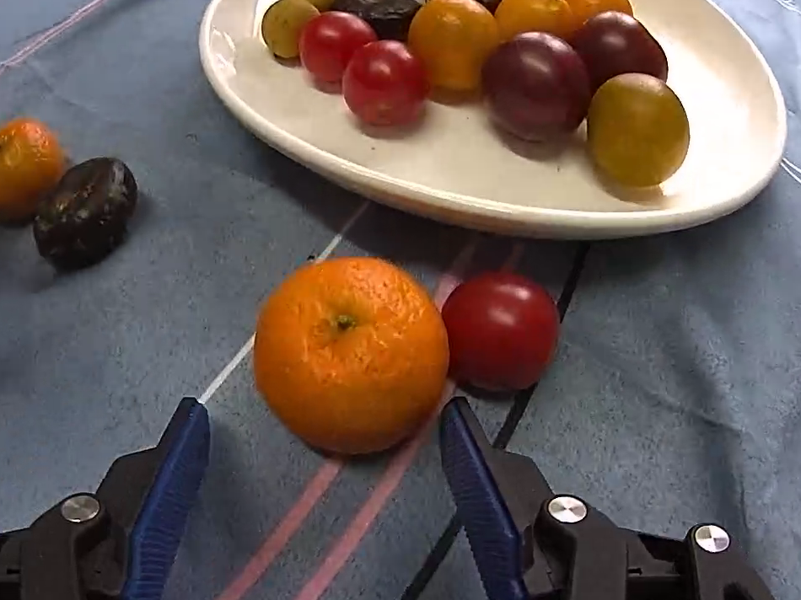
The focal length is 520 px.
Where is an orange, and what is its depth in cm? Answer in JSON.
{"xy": [353, 348], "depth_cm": 10.3}
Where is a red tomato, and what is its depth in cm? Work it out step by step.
Location: (498, 317)
Edges: (494, 272), (510, 390)
Apparent size = √((510 − 494)² + (390 − 272)²) = 119 px
True size ≈ 2.8 cm
Distance from the camera = focal length × true size / apparent size = 520 × 2.8 / 119 = 12.2 cm
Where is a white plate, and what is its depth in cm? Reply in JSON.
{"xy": [451, 168], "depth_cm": 16.6}
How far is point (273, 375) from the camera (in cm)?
10.9
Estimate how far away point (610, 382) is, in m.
0.12
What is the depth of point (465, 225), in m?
0.13
